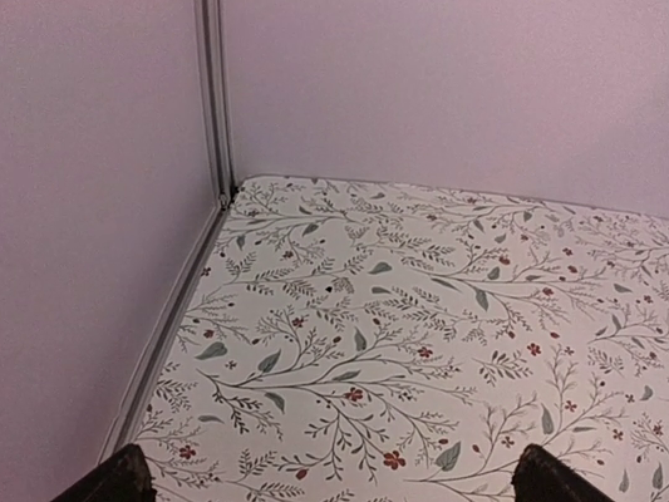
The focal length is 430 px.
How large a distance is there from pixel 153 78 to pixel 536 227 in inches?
22.46

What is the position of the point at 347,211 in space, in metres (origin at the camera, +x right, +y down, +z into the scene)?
(0.018, -0.057, 0.619)

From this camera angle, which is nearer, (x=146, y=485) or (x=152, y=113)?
(x=146, y=485)

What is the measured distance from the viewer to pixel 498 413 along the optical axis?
37.1cm

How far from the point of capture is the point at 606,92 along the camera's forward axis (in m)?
0.55

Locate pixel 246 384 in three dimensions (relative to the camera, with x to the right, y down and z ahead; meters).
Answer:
(-0.084, 0.128, 0.392)

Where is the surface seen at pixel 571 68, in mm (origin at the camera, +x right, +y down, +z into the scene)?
(354, -273, 534)

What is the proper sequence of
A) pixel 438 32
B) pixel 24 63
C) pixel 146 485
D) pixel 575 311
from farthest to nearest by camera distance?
pixel 438 32 > pixel 575 311 > pixel 24 63 > pixel 146 485

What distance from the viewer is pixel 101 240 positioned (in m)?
0.37

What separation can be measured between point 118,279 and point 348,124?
0.40 metres

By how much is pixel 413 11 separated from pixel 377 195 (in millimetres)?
282

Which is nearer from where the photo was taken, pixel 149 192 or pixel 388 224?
pixel 149 192

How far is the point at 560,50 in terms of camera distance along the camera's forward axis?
20.47 inches

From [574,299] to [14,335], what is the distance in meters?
0.60

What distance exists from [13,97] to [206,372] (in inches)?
11.89

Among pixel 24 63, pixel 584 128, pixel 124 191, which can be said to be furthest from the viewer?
pixel 584 128

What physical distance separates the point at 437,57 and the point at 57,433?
633mm

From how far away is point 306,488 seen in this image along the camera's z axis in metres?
0.32

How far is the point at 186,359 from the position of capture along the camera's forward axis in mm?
410

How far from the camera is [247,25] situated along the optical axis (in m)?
0.54

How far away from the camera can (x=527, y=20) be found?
1.649 ft

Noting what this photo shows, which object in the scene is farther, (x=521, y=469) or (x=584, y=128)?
(x=584, y=128)

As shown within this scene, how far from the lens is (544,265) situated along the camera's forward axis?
542 mm
